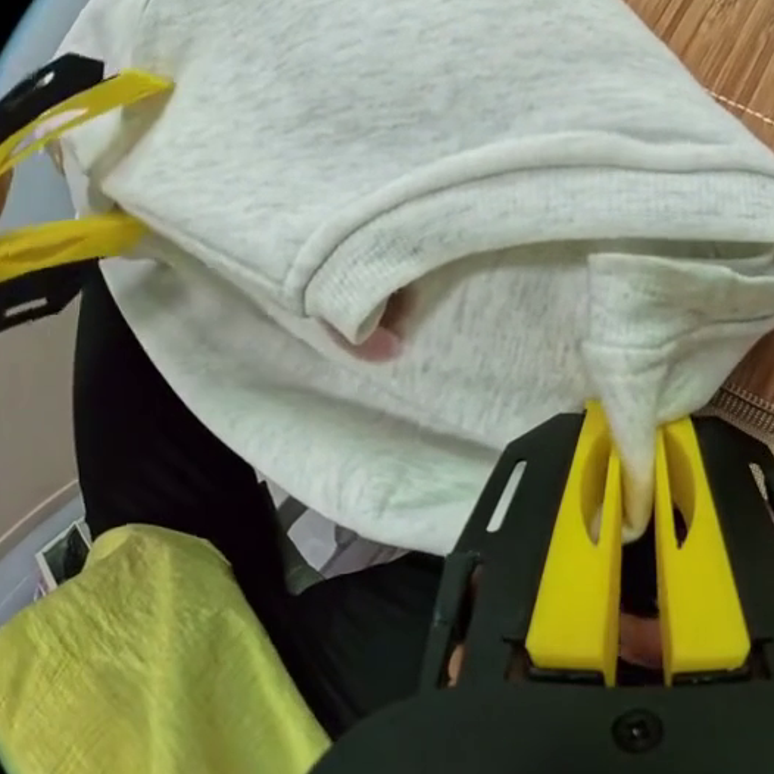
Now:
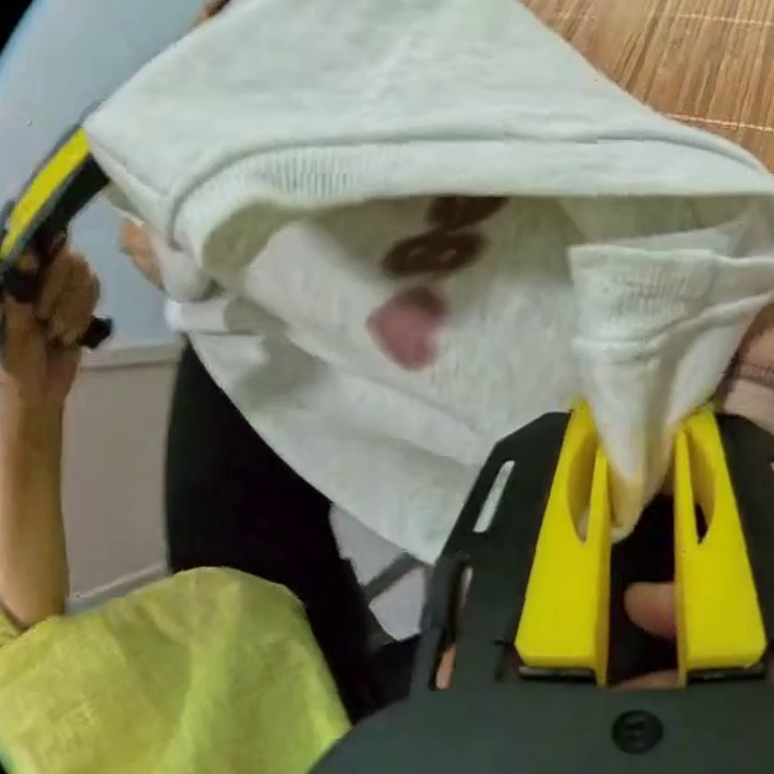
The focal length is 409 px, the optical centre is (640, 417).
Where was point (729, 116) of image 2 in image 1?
[773, 113]
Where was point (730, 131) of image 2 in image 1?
[771, 133]
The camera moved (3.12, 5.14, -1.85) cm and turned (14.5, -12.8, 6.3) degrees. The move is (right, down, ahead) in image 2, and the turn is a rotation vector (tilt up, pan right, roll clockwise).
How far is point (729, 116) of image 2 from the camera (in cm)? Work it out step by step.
Same point in image 1: (773, 113)
Lens distortion: too large to triangulate
Depth by eye ≈ 16.6 cm
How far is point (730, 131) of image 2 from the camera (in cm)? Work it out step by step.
Same point in image 1: (771, 133)
Lens distortion: too large to triangulate
Depth by eye ≈ 16.7 cm
